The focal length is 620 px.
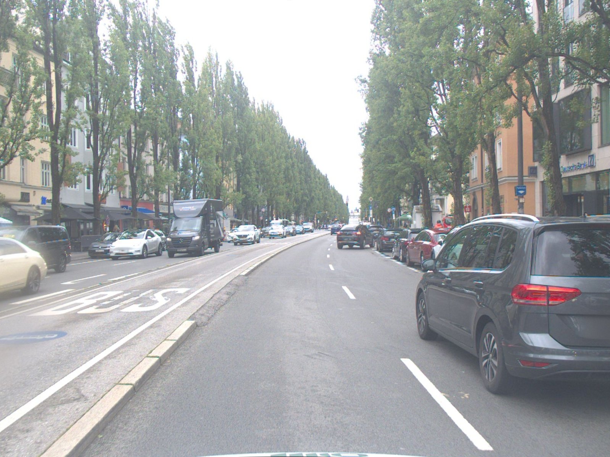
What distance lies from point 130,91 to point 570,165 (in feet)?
104

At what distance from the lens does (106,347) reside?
294 inches

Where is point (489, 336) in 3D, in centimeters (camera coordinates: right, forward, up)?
(180, 606, -100)

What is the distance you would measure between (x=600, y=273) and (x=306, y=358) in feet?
11.1

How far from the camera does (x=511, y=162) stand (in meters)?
50.5

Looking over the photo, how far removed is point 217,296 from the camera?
12.8 m

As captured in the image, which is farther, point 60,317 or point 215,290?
point 215,290

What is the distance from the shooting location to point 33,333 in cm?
873

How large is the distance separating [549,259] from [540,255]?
5.5 inches

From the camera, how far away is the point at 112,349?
723 cm

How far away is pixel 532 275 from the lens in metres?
5.19

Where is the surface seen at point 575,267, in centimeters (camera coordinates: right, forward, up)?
(213, 493, -30)

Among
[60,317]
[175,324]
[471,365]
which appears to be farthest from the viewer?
[60,317]

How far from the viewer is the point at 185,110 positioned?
69.8 m

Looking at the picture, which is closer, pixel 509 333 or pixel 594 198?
pixel 509 333

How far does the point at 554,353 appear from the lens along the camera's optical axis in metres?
4.91

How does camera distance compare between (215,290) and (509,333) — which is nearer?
(509,333)

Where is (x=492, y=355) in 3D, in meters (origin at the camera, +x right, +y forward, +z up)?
(1.81, 6.03, -1.18)

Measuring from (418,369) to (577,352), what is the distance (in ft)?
7.21

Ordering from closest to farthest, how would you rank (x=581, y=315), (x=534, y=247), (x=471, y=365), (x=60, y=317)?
1. (x=581, y=315)
2. (x=534, y=247)
3. (x=471, y=365)
4. (x=60, y=317)

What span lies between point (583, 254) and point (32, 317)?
9185mm

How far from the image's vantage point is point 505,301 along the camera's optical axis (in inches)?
219

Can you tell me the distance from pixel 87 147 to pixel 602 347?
59.2 m
